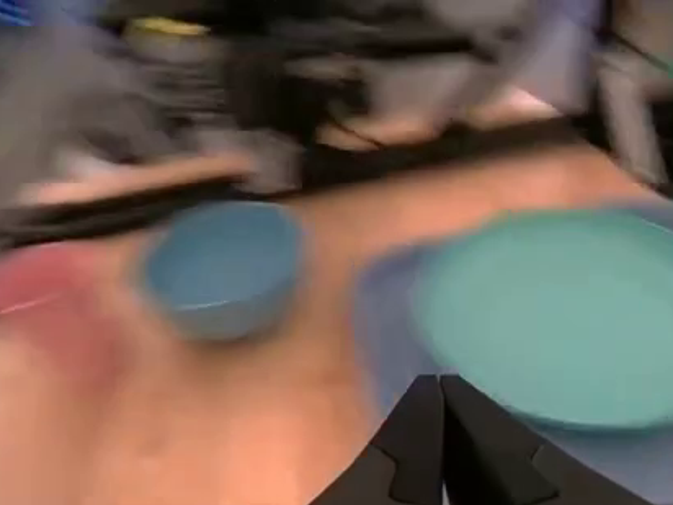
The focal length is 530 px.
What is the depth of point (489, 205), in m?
0.59
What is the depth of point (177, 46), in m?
0.42
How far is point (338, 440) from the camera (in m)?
0.39
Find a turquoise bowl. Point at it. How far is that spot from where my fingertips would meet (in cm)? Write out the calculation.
Where the fingertips would meet: at (434, 392), depth ≈ 11.0 cm
Turquoise bowl: at (222, 262), depth ≈ 48.6 cm
Forward = object depth - fingertip depth = 48.6 - 11.0 = 37.6 cm
Right of the fingertips ≈ -15.9 cm
Down from the fingertips ≈ -5.4 cm
Straight-line distance = sqrt(forward^2 + right^2 + down^2) = sqrt(37.6^2 + (-15.9)^2 + (-5.4)^2) = 41.2 cm
